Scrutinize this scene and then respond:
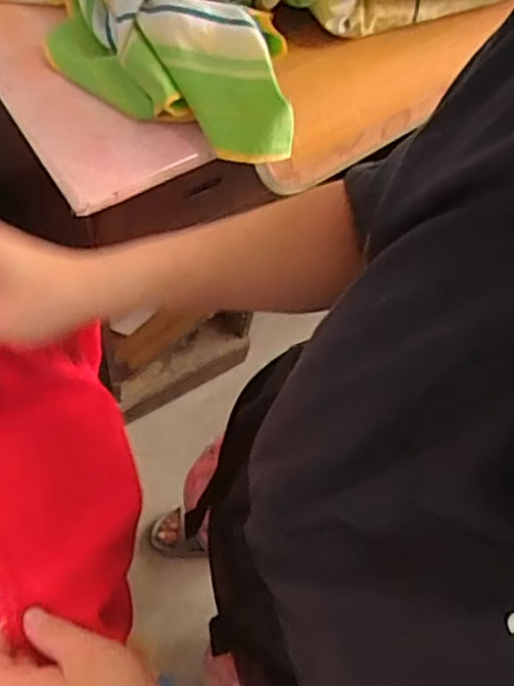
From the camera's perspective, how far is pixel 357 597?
0.277 metres

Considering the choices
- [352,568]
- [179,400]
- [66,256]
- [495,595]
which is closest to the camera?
[495,595]

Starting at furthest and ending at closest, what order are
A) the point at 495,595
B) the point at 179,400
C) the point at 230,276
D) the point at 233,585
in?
the point at 179,400 > the point at 233,585 > the point at 230,276 > the point at 495,595

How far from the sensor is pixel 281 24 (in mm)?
909

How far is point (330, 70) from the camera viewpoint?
37.38 inches

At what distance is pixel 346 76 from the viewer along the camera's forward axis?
3.154ft

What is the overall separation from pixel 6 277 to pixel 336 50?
0.736 metres

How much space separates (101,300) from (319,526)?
0.195 m

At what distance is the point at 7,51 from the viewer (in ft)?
2.904

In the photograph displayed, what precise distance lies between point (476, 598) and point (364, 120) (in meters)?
0.831

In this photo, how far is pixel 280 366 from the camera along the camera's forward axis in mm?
638

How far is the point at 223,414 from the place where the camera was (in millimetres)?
1666

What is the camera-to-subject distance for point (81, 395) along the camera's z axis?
55.9cm

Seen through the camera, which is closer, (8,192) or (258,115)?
(258,115)

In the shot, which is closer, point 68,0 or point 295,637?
point 295,637

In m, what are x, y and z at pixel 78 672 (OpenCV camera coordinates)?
(-0.093, 0.172, 0.313)

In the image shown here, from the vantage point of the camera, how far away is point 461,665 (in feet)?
0.783

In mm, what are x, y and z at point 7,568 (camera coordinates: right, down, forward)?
(-154, 140, 369)

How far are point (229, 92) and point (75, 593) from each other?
2.099ft

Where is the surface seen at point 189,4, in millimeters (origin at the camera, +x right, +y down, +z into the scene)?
(-87, -409, 807)

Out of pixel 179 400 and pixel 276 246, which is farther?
pixel 179 400

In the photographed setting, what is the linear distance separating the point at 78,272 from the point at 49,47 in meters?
0.602

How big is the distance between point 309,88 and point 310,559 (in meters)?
0.781
